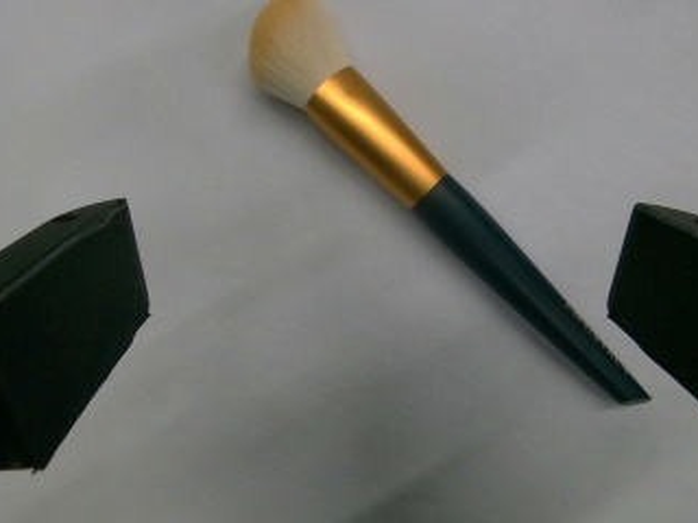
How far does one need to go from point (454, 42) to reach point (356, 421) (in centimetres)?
13.2

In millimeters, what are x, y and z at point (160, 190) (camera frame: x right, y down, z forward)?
(-62, -23, 156)

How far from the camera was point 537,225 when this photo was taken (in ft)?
0.521

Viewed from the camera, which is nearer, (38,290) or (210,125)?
(38,290)

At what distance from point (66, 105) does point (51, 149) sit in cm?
1.5

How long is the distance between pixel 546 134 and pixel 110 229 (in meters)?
0.140

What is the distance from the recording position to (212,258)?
0.509ft

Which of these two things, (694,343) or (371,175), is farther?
(371,175)

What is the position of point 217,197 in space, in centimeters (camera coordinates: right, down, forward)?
(-4.3, -2.1, 15.6)

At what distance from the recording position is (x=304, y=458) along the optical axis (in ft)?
0.499

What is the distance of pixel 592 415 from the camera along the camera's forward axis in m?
0.156

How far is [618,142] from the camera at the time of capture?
6.34 inches

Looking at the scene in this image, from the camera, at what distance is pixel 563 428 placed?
0.155 metres

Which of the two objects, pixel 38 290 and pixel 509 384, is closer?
pixel 38 290

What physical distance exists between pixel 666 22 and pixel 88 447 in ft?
0.792

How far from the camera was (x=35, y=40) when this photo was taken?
15.7 cm

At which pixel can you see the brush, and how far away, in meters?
[435,190], 0.147 meters

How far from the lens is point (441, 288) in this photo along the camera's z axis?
15.7 centimetres
